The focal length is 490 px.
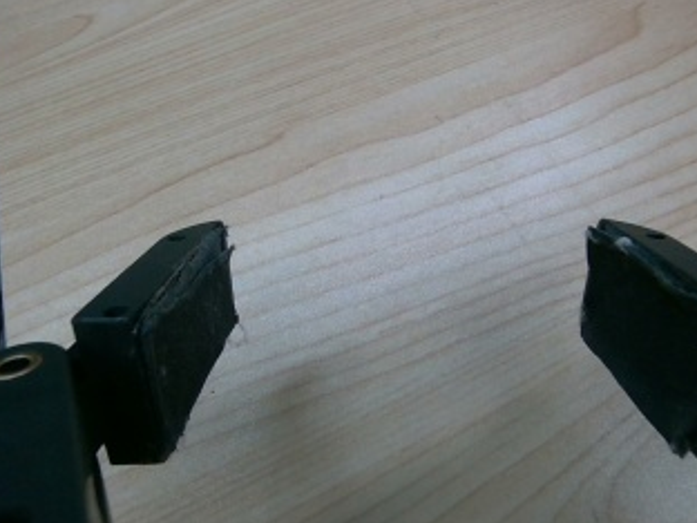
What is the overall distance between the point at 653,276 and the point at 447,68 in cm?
10.9

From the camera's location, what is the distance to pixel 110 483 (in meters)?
0.111

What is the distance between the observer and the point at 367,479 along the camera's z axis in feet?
0.345

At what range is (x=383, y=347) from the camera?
0.390 feet

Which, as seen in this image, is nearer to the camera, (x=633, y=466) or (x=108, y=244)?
(x=633, y=466)

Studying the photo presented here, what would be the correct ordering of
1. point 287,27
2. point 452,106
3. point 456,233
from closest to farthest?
point 456,233, point 452,106, point 287,27

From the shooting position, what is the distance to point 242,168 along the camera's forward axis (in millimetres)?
151

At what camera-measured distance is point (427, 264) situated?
12.8 cm

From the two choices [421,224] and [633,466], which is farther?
[421,224]

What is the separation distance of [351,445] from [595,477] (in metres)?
0.053

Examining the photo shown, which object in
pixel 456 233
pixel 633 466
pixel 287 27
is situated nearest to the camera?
pixel 633 466

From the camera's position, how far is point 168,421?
7.6 cm

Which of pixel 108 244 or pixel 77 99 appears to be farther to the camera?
pixel 77 99

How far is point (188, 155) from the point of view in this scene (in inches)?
6.12

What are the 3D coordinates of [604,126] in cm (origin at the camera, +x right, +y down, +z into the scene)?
(7.8, -4.1, 14.3)

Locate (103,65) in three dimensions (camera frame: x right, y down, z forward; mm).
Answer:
(-88, -71, 180)

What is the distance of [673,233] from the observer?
12.4 cm

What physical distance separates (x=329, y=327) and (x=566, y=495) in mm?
65

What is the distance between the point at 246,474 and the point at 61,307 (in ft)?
0.230

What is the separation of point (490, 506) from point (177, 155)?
5.19 inches

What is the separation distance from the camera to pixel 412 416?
0.362 feet

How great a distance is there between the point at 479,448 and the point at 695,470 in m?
0.046

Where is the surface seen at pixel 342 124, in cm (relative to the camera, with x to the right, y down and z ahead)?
(-0.2, -4.4, 15.5)
